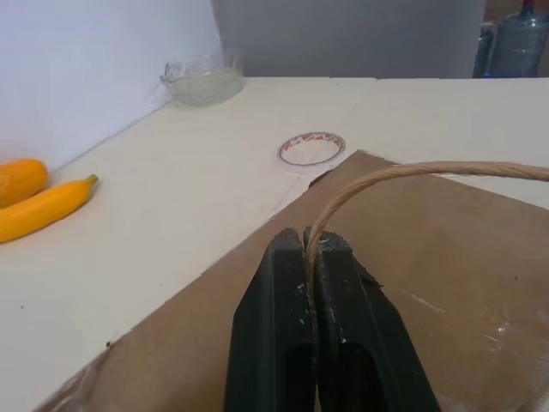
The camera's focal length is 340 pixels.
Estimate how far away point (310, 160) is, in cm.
43.7
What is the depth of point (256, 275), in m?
0.074
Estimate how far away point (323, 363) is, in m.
0.063
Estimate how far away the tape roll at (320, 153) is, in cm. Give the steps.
Real size ≈ 8.9 cm
Opposite edges: (278, 153), (344, 153)
Apparent size = 344 − 278 = 66 px
Distance from the camera = focal length × real size / apparent size = 340 × 8.9 / 66 = 45.8 cm
